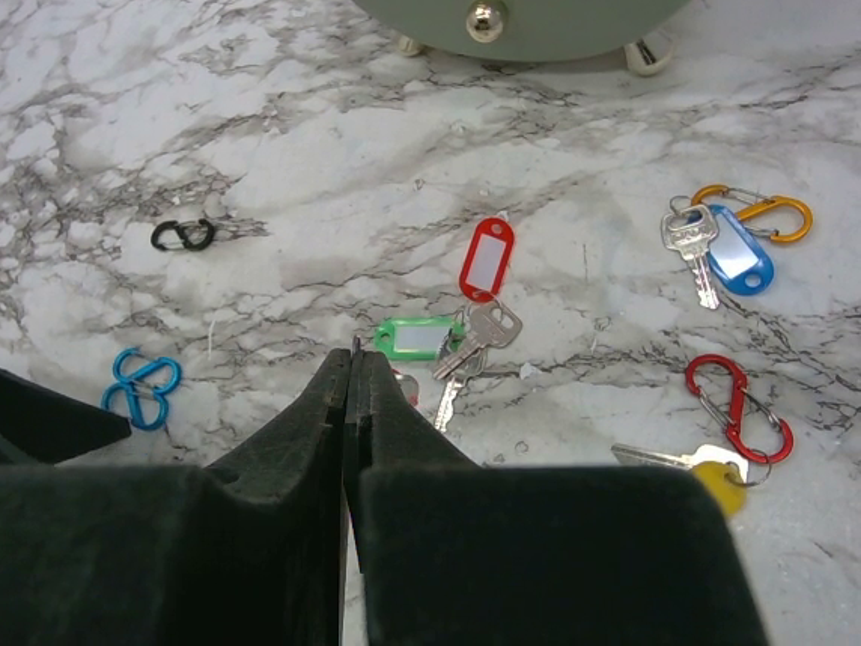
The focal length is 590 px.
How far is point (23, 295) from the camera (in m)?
0.445
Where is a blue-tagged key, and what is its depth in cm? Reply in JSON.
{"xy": [742, 265], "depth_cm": 27.1}
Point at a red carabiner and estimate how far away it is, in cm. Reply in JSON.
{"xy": [732, 420], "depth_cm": 24.7}
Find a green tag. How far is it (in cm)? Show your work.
Location: (404, 338)
Endpoints: (375, 340), (462, 337)
Size in the image = √((462 − 375)² + (340 − 337)²) = 87 px
Actual size ≈ 4.8 cm
Depth = focal length × actual size ÷ size in the image = 590 × 4.8 ÷ 87 = 32.6 cm
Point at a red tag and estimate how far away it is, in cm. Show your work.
Location: (491, 247)
Endpoints: (474, 300), (501, 218)
Size in the image = √((501 − 474)² + (300 − 218)²) = 86 px
Actual size ≈ 4.9 cm
Depth = focal length × actual size ÷ size in the image = 590 × 4.9 ÷ 86 = 33.6 cm
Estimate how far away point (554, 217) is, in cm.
32.1
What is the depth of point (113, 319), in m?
0.403
